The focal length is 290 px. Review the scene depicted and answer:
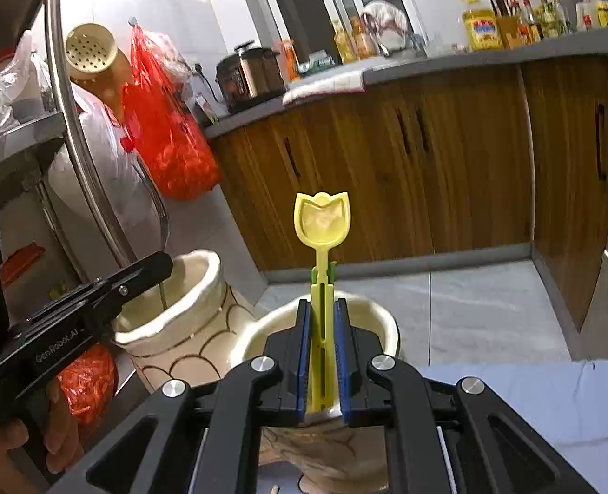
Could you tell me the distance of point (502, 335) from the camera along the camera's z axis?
69.6cm

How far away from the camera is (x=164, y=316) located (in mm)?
118

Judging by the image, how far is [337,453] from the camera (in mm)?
99

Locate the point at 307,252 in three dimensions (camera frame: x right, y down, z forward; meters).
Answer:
(0.015, 0.021, 1.209)

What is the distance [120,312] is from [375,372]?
129mm

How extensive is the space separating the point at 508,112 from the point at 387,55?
0.54 metres

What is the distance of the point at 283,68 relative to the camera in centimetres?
121.5

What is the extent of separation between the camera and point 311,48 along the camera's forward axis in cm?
132.9

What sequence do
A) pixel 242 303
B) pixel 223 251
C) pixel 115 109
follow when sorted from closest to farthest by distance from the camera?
pixel 242 303 < pixel 115 109 < pixel 223 251

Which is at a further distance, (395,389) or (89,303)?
(89,303)

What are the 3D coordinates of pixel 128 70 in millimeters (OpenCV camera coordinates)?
(-621, -599, 710)

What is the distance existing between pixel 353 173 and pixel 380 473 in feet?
3.03

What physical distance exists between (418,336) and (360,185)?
549mm

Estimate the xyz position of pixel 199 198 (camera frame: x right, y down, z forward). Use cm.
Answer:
(-41.1, -18.8, 105.5)

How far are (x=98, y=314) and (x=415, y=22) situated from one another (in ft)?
5.30

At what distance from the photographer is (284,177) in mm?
1050

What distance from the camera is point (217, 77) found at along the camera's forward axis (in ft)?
3.36

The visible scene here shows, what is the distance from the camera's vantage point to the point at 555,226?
0.60 m

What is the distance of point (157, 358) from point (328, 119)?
0.91 meters

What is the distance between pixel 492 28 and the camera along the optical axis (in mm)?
724

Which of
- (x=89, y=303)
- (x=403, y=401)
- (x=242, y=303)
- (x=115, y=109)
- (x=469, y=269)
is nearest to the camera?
(x=403, y=401)

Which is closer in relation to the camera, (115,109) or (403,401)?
(403,401)

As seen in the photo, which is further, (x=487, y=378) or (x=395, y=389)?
(x=487, y=378)
